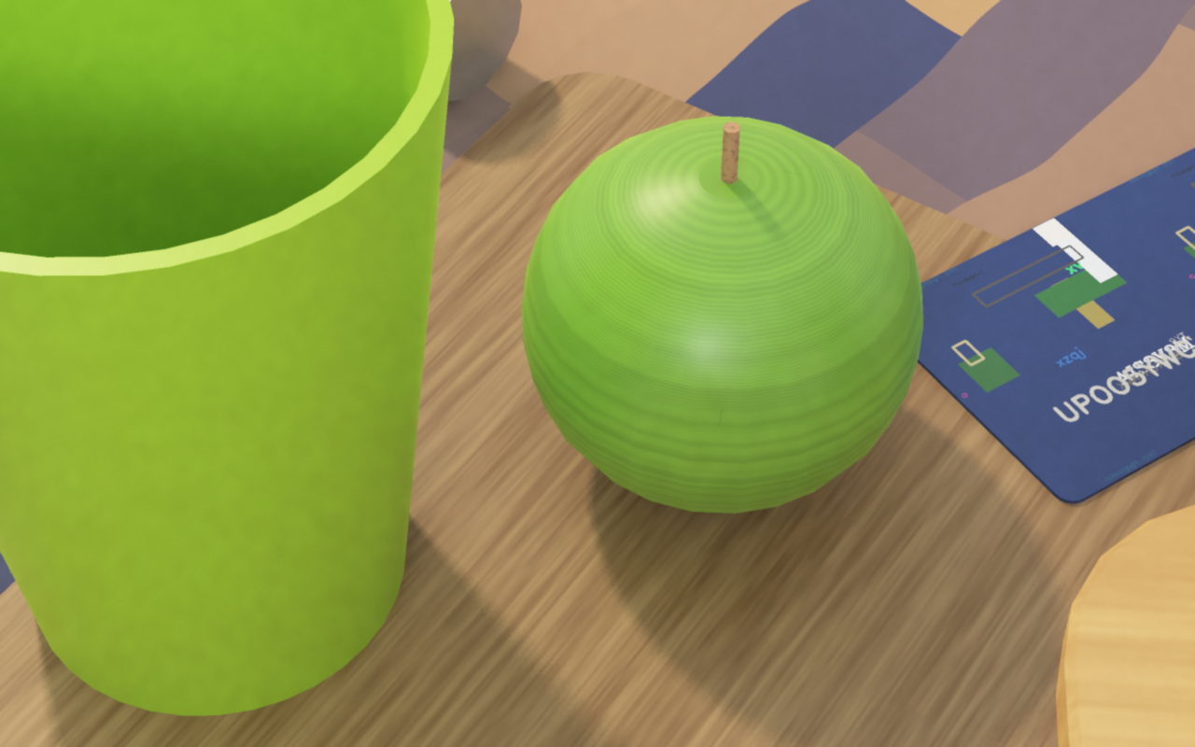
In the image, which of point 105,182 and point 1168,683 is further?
point 105,182

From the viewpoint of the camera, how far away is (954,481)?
391 millimetres

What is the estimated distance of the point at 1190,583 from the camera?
0.240m

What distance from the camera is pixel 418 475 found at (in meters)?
0.392

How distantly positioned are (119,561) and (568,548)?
3.31 inches

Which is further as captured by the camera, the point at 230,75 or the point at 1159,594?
the point at 230,75

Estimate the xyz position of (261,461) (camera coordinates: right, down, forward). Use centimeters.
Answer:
(-4.4, 1.2, 31.0)

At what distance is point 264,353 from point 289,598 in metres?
0.059

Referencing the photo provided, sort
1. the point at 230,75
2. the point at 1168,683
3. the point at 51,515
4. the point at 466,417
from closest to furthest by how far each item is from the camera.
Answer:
the point at 1168,683 < the point at 51,515 < the point at 230,75 < the point at 466,417

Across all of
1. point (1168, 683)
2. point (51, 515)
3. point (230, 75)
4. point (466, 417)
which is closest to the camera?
point (1168, 683)

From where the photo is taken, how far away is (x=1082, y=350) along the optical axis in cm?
41.0

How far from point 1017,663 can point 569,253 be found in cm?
9.4

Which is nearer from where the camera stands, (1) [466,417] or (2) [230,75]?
(2) [230,75]

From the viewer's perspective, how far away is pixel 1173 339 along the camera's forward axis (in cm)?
41.2

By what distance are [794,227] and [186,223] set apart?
95 mm

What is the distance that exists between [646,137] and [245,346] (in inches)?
3.92

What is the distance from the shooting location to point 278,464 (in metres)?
0.313

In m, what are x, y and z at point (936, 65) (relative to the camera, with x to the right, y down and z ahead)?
(0.067, -0.061, 0.465)

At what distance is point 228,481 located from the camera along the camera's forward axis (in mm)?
311

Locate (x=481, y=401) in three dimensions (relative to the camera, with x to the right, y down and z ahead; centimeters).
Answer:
(-2.0, 0.5, 40.4)

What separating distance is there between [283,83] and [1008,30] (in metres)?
0.181

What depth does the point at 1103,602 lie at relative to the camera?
9.37 inches

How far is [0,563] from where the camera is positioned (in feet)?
1.249
